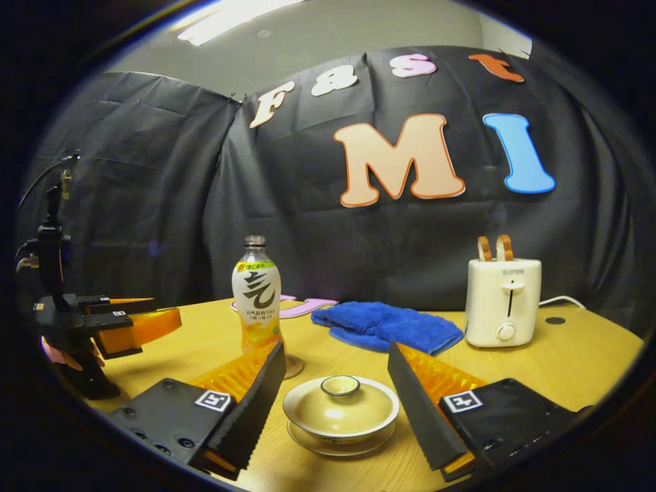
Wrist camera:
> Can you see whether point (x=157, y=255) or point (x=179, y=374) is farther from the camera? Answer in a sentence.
Point (x=157, y=255) is the farther one.
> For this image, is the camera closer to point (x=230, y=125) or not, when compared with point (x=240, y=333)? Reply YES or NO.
NO.
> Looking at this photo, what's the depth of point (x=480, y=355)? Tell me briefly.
Around 26.2 cm.
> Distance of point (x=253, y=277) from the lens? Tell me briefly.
Maybe 24.5 cm.
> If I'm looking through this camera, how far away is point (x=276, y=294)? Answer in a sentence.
I'd say 26.9 cm.
